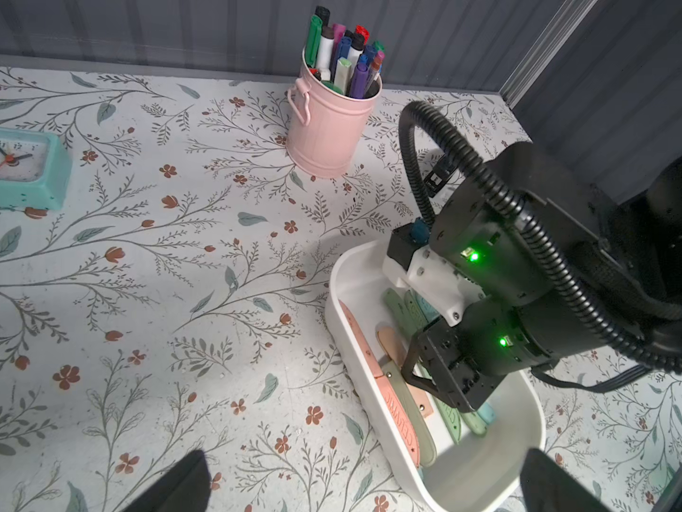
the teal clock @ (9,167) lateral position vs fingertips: Left 30cm
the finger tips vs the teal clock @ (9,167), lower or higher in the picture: Lower
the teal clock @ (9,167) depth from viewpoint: 27cm
